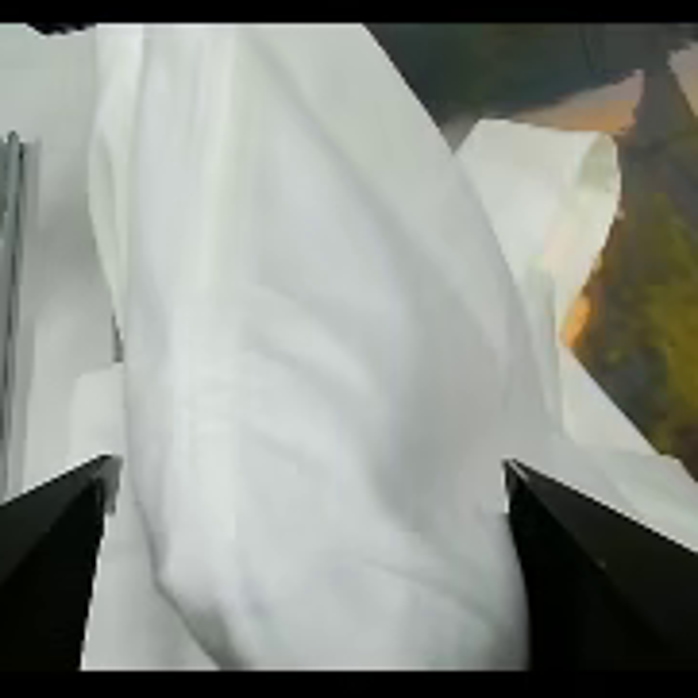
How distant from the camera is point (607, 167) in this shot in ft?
1.555

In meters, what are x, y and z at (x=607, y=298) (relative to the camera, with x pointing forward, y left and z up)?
(0.434, -0.124, 0.024)

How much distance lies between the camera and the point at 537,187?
0.469 m

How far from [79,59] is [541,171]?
1.750 feet

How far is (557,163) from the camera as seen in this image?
0.469 meters

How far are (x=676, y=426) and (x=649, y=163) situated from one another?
6.39 inches

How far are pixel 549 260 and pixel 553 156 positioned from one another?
0.055 m

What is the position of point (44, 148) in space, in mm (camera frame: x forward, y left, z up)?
(750, 259, 171)

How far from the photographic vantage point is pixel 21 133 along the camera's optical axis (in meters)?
0.782

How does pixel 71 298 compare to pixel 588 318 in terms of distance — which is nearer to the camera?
pixel 588 318

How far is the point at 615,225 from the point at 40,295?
1.274ft

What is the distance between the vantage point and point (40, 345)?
584 mm

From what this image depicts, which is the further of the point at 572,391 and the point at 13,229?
the point at 13,229

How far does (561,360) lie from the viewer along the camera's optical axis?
422 mm

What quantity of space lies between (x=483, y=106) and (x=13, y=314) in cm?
34.5

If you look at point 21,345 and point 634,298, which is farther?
point 21,345

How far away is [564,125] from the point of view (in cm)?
51.7

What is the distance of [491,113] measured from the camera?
21.59 inches

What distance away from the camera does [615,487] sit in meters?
0.356

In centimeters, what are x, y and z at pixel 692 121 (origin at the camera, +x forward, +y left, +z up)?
(48.3, -18.0, 11.9)

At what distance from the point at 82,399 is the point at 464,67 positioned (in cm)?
32.2
